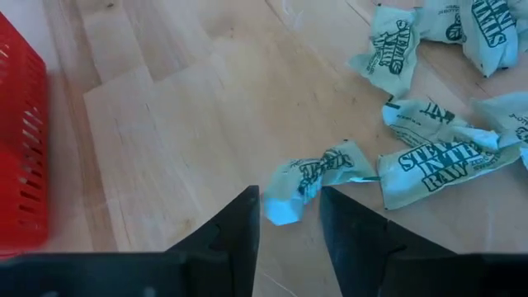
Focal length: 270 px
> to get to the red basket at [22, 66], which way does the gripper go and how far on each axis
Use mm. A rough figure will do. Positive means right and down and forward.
(-151, -49, 63)
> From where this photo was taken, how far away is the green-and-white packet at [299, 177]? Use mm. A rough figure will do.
109
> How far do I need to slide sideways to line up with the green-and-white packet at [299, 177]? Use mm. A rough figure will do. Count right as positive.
4
